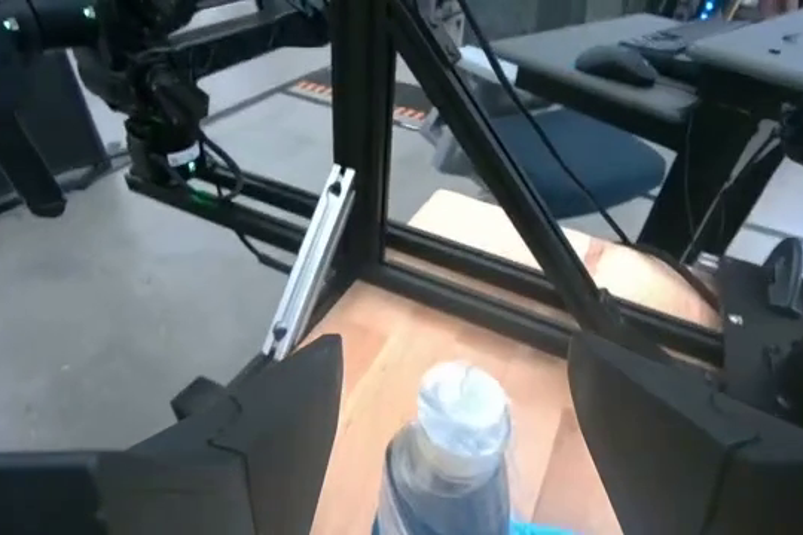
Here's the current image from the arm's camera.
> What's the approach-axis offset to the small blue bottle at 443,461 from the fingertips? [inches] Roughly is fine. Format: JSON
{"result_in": 1}
